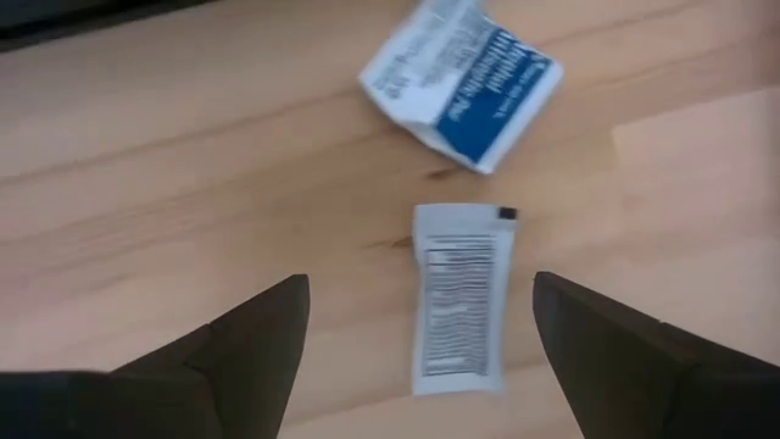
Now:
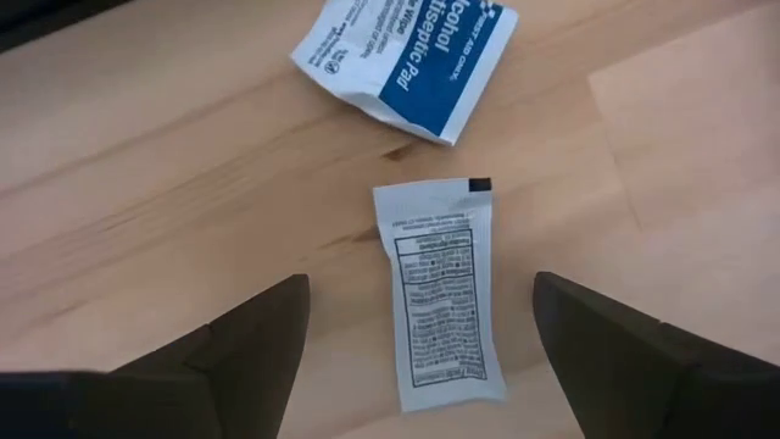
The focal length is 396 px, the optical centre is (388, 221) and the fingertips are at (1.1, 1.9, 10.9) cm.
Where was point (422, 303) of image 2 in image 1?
[442, 307]
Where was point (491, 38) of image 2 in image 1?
[538, 86]
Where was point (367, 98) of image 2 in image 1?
[421, 125]
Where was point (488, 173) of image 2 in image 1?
[514, 204]
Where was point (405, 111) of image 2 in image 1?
[452, 141]
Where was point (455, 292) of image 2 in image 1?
[471, 300]
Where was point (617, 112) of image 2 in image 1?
[631, 164]
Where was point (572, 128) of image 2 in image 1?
[591, 173]
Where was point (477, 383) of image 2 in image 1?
[478, 377]
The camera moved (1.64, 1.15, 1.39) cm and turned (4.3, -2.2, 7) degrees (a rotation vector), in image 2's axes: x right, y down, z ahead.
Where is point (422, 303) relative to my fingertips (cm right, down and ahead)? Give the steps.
Same point in image 1: (442, 307)
Lens distortion: small
Corrected for the turn = (442, 307) rotated by (-4.3, 2.2, -7) degrees = (471, 331)
Shift in x = 471 - 422 = 49 px
Pixels from centre = 471 - 388 = 83 px
Depth = (focal length * move right - pixels from centre * move ahead) / shift = (396 * 1.64 - 83 * 1.39) / 49 = (649.44 - 115.37) / 49 = 534.07 / 49 = 10.9 cm
Right of the camera = (x - centre x) * depth / focal length = (422 - 388) * 10.9 / 396 = 0.9 cm
Down from the camera = (y - centre y) * depth / focal length = (303 - 221) * 10.9 / 396 = 2.3 cm
Offset = (right, down, depth) - fingertips = (0.9, 2.3, 10.9) - (1.1, 1.9, 10.9) = (-0.2, 0.4, 0.0) cm
If I closed now, would that point be between the fingertips? yes
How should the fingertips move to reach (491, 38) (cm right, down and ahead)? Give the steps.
Same point in image 1: (538, 86)
Lens distortion: small
Corrected for the turn = (538, 86) rotated by (-4.3, 2.2, -7) degrees = (536, 99)
Shift in y = 99 - 38 = 61 px
Pixels from centre = 99 - 221 = -122 px
Depth = (focal length * move down - pixels from centre * move ahead) / shift = (396 * 1.15 - (-122) * 1.39) / 61 = (455.4 - (-169.58)) / 61 = 624.98 / 61 = 10.2 cm
Right of the camera = (x - centre x) * depth / focal length = (491 - 388) * 10.2 / 396 = 2.7 cm
Down from the camera = (y - centre y) * depth / focal length = (38 - 221) * 10.2 / 396 = -4.7 cm
Offset = (right, down, depth) - fingertips = (2.7, -4.7, 10.2) - (1.1, 1.9, 10.9) = (1.6, -6.6, -0.7) cm
If I closed now, would that point be between the fingertips? no
